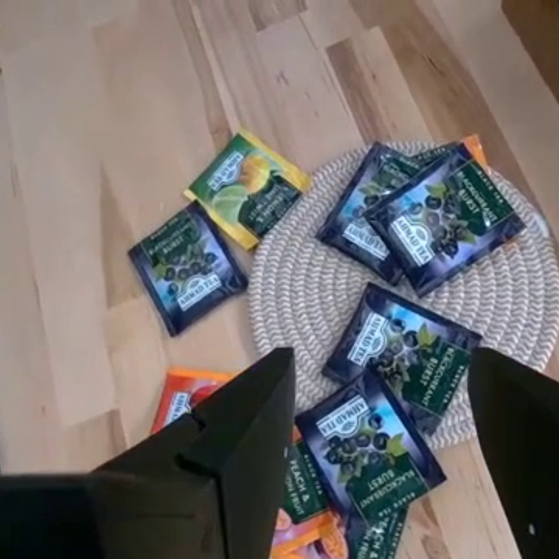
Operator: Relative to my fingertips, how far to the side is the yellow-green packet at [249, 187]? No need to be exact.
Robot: left 0.08 meters
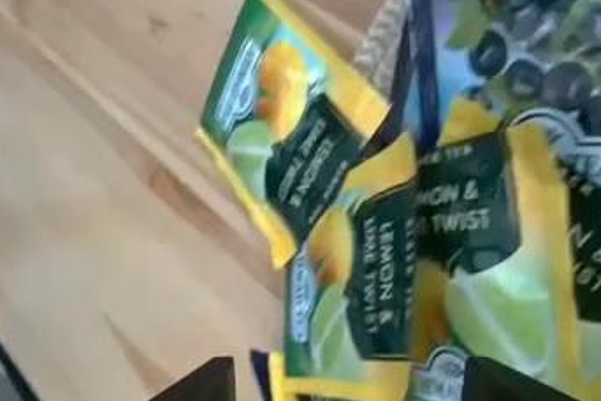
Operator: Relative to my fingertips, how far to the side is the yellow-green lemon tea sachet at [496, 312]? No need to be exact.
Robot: right 0.03 meters
